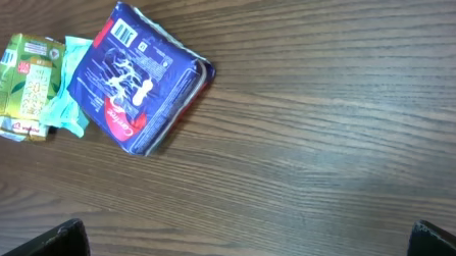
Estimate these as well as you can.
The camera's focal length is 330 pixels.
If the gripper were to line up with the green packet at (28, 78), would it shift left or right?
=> That's left.
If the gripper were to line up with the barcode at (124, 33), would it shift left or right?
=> That's left.
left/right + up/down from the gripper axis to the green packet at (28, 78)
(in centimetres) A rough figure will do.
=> It's 28 cm to the left and 6 cm down.
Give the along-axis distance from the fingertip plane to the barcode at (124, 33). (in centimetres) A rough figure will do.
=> About 29 cm along the axis.
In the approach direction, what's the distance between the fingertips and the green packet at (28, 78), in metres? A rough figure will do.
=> Approx. 0.33 m.
